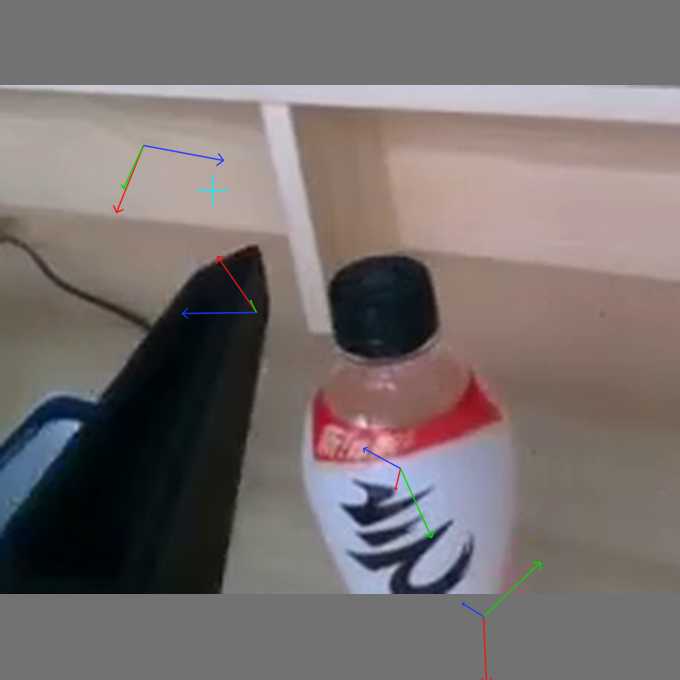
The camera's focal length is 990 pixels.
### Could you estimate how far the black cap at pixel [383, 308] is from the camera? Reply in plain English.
Close to 0.260 m.

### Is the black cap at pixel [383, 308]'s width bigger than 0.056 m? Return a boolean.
false

